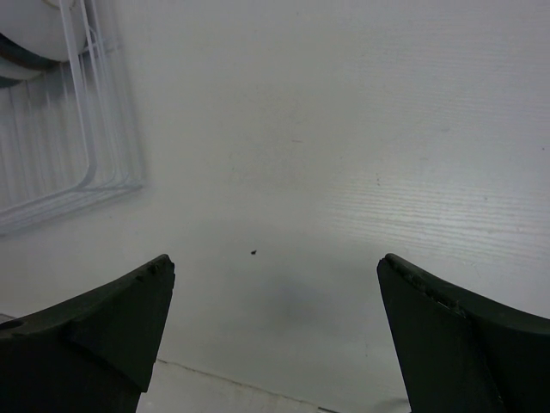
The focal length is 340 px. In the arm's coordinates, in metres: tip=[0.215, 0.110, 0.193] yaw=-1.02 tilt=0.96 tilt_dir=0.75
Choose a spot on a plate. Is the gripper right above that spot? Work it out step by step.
Plate: pixel (31, 23)
Going straight down, the gripper lands at: (332, 249)
Offset right in the picture ≈ -0.270 m
Offset up in the picture ≈ 0.218 m
Picture right, in the arm's axes = (cos(yaw), sin(yaw)) = (cos(-1.02), sin(-1.02)) = (0.523, -0.852)
Picture up, in the arm's axes = (-sin(yaw), cos(yaw)) = (0.852, 0.523)
Move = offset right × picture right + offset up × picture up = -0.270 × (0.523, -0.852) + 0.218 × (0.852, 0.523) = (0.045, 0.344) m
Goal = tip + move = (0.215, 0.110) + (0.045, 0.344) = (0.260, 0.454) m
Length of the move = √(0.045² + 0.344²) = 0.347 m
Lined up (within 0.02 m)? 0.347 ≥ 0.02, so no
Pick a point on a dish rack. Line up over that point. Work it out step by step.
Dish rack: pixel (71, 155)
Going straight down, the gripper lands at: (332, 249)
Offset right in the picture ≈ -0.338 m
Offset up in the picture ≈ 0.122 m
Picture right, in the arm's axes = (cos(yaw), sin(yaw)) = (cos(-1.02), sin(-1.02)) = (0.523, -0.852)
Picture up, in the arm's axes = (-sin(yaw), cos(yaw)) = (0.852, 0.523)
Move = offset right × picture right + offset up × picture up = -0.338 × (0.523, -0.852) + 0.122 × (0.852, 0.523) = (-0.073, 0.352) m
Goal = tip + move = (0.215, 0.110) + (-0.073, 0.352) = (0.142, 0.462) m
Length of the move = √((-0.073)² + 0.352²) = 0.359 m
Lined up already (within 0.02 m)? 0.359 ≥ 0.02, so no
